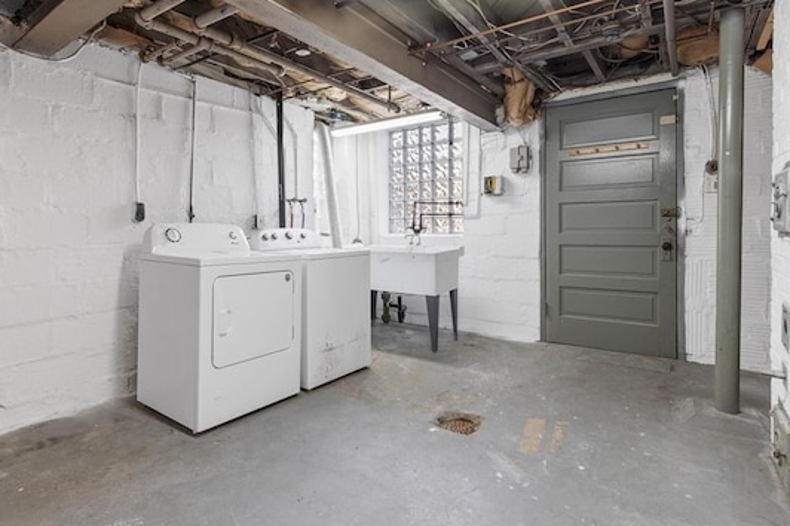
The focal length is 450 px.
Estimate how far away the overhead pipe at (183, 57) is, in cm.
288.7
